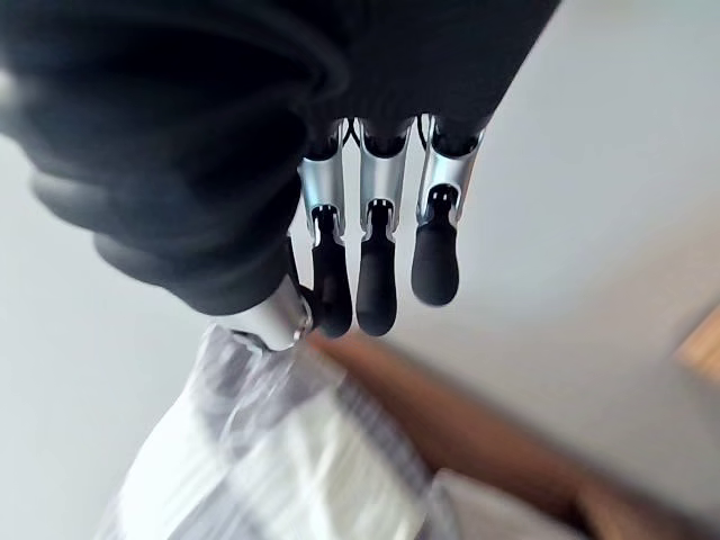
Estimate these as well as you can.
Prompt: Tell me how far it is between the spot at column 230, row 113 and the spot at column 270, row 327.
(1) 2.6in
(2) 24.5in
(3) 5.6in
(4) 11.7in
Response: 1

Prompt: Tell me how far it is between the spot at column 230, row 249 and the spot at column 414, row 87.
(1) 2.0in
(2) 1.0in
(3) 1.4in
(4) 0.7in
Response: 1

Prompt: Tell me how far it is between the spot at column 235, row 215 and the spot at column 307, row 158.
(1) 12.5in
(2) 3.0in
(3) 6.1in
(4) 25.7in
Response: 2

Prompt: Answer this for the image: the spot at column 307, row 158 closer to the camera than the spot at column 230, row 113?
(1) No
(2) Yes
Response: 1

Prompt: Which is closer to the camera if you compare the spot at column 414, row 87 and the spot at column 270, row 327?
(1) the spot at column 270, row 327
(2) the spot at column 414, row 87
Response: 2

Prompt: Depth reading at the spot at column 230, row 249?
(1) 3.0in
(2) 7.9in
(3) 4.8in
Response: 1

Prompt: Estimate depth: the spot at column 235, row 215.
(1) 1.4in
(2) 5.4in
(3) 0.7in
(4) 2.7in
Response: 4

Prompt: From this vantage point, how far off is the spot at column 295, row 161?
(1) 2.9in
(2) 5.7in
Response: 1

